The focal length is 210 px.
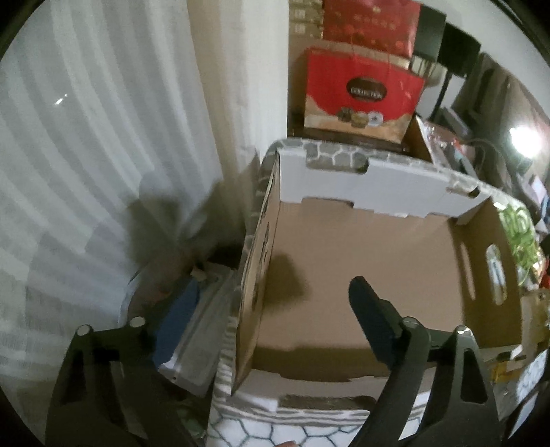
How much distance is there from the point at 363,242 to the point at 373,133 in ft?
1.70

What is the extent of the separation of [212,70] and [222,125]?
84 millimetres

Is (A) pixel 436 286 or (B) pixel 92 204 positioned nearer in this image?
(A) pixel 436 286

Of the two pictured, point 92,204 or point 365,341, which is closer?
point 365,341

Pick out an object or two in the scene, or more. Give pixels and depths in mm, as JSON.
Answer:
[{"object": "curtain", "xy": [103, 138], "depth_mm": 171}, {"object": "empty cardboard tray", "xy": [378, 261], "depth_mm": 176}]

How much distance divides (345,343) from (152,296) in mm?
412

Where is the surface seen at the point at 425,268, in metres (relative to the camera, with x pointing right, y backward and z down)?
(0.150, -0.166, 0.047)

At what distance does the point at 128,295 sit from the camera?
1.005 feet

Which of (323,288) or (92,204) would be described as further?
(92,204)

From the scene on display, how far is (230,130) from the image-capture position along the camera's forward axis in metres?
0.27

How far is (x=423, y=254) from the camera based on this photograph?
17.4cm

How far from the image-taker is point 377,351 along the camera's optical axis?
70 mm

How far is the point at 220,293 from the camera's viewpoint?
455mm

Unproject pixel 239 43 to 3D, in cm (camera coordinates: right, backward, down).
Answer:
(-3.6, -16.5, -18.9)

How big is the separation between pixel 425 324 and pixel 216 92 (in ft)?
1.09

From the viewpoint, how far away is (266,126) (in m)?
0.33

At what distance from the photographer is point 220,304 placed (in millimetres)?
435

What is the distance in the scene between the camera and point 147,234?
31.5cm
